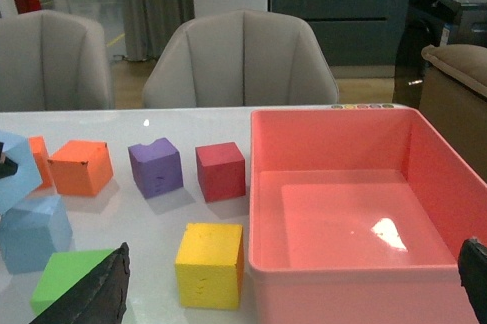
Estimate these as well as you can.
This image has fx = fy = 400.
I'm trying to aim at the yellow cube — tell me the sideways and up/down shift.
4.3cm to the left and 19.9cm down in the end effector's frame.
